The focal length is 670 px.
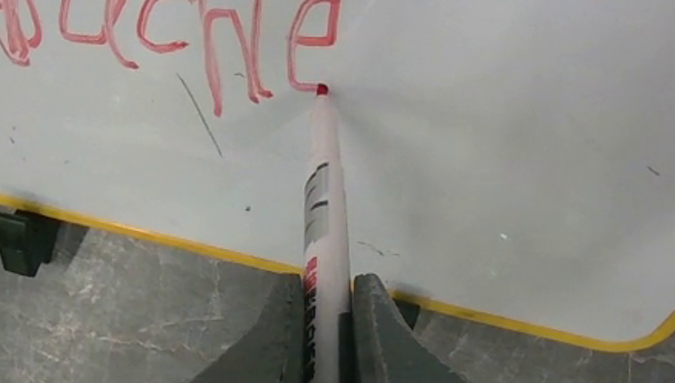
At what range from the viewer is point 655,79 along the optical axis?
6.70 inches

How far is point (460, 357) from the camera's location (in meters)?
0.28

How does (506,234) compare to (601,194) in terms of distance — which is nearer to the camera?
(601,194)

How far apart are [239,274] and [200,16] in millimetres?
130

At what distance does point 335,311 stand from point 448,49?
85mm

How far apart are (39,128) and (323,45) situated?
112mm

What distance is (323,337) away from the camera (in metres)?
0.12

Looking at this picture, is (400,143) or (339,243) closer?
(339,243)

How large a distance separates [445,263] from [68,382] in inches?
6.72

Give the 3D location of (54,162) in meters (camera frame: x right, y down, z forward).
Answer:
(-0.103, -0.011, 0.242)

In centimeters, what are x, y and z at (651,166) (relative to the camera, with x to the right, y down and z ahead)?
(9.0, -0.7, 19.0)

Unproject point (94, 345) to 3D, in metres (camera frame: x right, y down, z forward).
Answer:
(-0.105, 0.066, 0.284)

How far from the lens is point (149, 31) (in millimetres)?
193

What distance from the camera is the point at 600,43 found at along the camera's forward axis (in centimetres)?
16.7

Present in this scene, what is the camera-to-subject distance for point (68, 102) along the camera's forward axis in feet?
0.72

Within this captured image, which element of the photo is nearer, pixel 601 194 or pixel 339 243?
pixel 339 243

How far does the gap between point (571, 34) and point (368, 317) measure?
9.6cm

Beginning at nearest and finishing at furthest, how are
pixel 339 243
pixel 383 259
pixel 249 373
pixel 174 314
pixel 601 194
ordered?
pixel 249 373 → pixel 339 243 → pixel 601 194 → pixel 383 259 → pixel 174 314

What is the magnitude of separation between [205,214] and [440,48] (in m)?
0.11

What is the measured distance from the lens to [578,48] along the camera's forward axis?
169 millimetres

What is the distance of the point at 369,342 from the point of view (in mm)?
102

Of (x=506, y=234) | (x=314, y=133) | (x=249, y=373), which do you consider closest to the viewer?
(x=249, y=373)

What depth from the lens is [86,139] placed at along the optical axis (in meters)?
0.23
